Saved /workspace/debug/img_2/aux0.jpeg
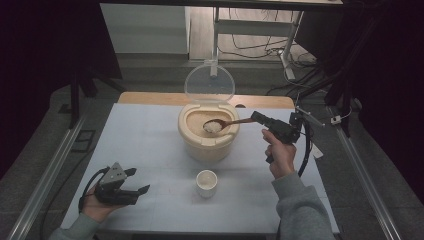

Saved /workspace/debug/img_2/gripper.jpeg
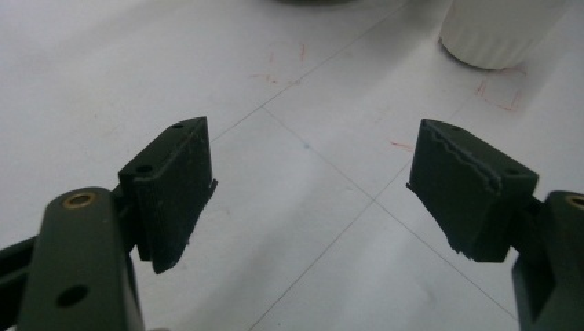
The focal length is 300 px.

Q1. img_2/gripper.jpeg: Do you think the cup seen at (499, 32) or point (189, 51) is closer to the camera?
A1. the cup seen at (499, 32)

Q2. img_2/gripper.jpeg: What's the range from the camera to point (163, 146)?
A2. 3.4 inches

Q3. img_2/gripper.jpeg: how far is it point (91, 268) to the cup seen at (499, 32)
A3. 9.2 inches

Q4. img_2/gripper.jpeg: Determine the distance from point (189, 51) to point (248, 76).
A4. 2.1 inches

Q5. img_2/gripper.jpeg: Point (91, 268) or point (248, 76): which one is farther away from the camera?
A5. point (248, 76)

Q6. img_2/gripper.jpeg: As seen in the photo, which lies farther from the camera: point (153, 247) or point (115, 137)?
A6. point (115, 137)

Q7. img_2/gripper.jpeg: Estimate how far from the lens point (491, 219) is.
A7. 2.9 inches

